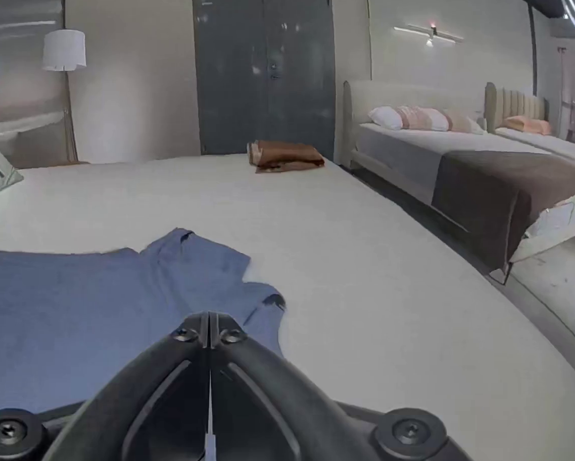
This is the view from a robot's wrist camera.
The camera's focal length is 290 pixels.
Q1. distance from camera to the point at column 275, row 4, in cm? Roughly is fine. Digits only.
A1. 226

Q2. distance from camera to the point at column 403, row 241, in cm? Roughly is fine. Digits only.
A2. 62

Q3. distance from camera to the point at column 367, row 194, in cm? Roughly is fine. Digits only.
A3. 86

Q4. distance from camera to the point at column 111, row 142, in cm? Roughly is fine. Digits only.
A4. 242

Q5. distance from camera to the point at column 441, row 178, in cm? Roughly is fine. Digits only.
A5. 166

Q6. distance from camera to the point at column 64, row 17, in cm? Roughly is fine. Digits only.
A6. 170

